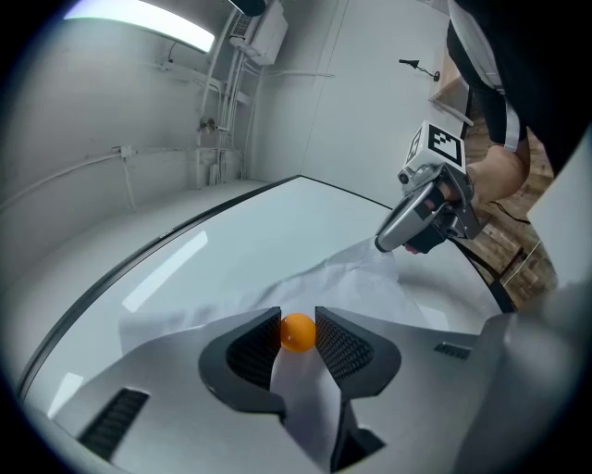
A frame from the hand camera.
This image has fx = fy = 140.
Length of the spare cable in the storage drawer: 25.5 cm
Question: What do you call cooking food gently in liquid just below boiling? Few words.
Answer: Simmering

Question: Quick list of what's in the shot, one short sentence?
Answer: A white table with a white cloth, a small ball in the gripper jaws, a second hand-held gripper with a square marker, a person's arm, and a wall with pipes and a light.

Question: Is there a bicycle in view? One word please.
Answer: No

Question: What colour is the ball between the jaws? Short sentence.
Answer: The ball is orange.

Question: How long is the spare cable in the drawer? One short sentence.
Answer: The spare cable is 25.5 cm long.

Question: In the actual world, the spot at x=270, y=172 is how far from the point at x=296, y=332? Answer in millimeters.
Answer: 2341 mm

